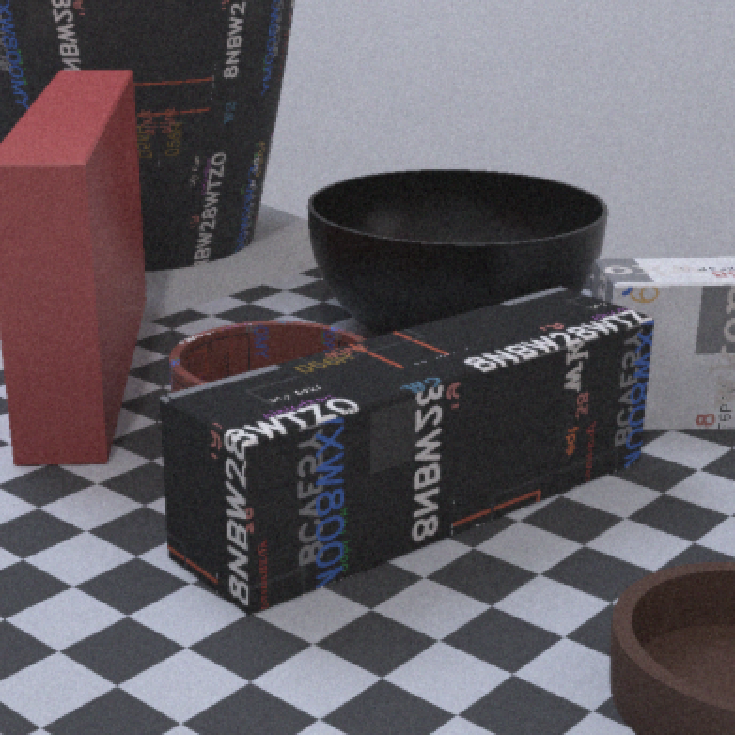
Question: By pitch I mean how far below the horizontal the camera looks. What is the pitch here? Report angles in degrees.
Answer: 21

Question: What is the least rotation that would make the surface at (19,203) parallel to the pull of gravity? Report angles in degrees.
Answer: 0

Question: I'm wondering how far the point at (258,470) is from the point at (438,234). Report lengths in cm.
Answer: 26

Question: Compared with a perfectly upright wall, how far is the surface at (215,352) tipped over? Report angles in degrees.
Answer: 0

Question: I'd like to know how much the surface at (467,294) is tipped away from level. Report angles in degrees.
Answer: 75

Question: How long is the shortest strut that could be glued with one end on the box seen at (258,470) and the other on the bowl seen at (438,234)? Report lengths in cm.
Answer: 4

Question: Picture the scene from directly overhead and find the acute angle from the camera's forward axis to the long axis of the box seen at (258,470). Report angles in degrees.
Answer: 50

